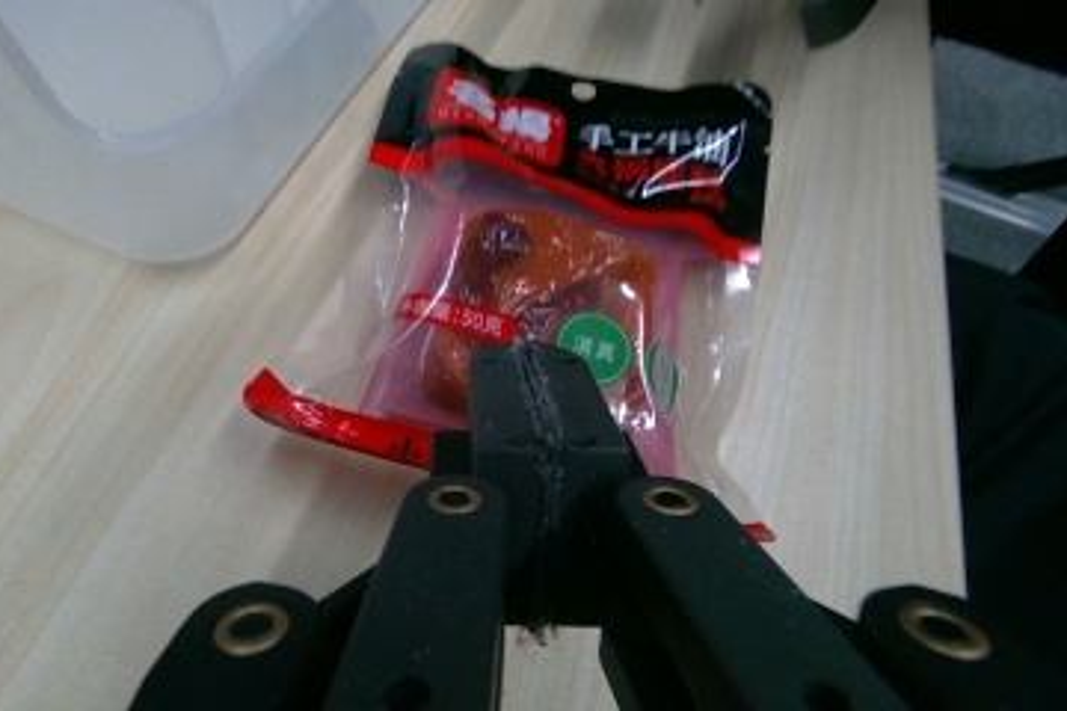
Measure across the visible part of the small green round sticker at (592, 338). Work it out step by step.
Physical size ≈ 1.8 cm
Edge pixels: (570, 317), (626, 370)
Size in pixels = √((626 − 570)² + (370 − 317)²) = 77 px
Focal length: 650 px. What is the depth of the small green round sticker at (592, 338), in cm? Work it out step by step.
Distance = focal length × physical size / size in pixels = 650 × 1.8 / 77 = 15.2 cm
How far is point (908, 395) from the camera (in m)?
0.175
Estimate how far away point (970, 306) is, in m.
0.272
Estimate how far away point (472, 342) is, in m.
0.144
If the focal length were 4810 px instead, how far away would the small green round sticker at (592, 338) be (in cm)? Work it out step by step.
Distance = focal length × physical size / size in pixels = 4810 × 1.8 / 77 = 112.4 cm
